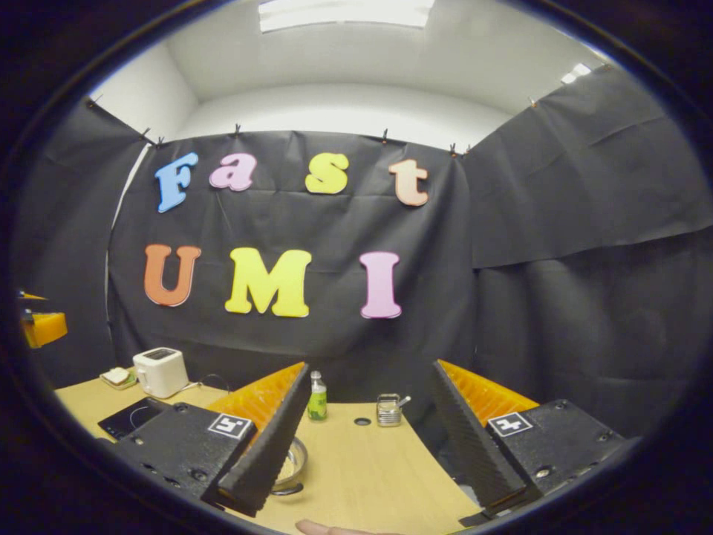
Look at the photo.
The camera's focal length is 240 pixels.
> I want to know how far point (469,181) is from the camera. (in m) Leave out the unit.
1.095
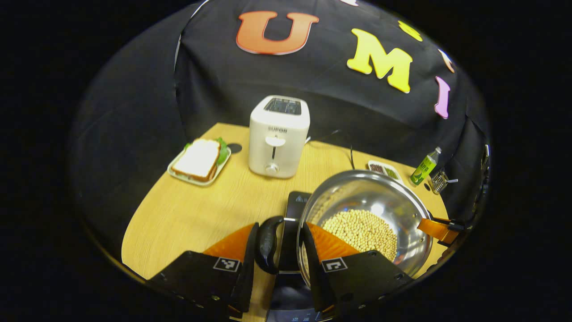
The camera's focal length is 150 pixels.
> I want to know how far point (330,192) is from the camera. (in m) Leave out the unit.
0.200
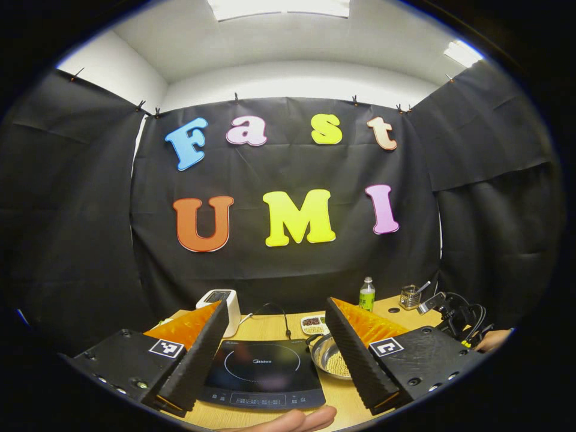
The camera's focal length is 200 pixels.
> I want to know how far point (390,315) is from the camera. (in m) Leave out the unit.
0.588
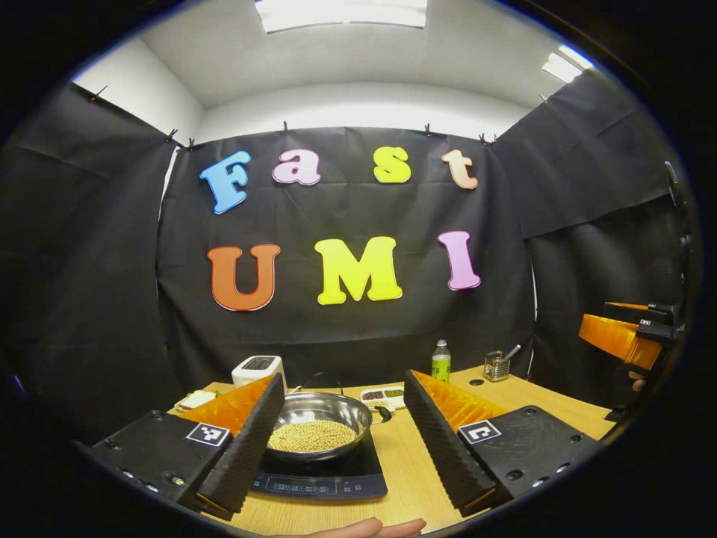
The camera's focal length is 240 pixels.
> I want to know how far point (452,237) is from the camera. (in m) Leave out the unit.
0.997
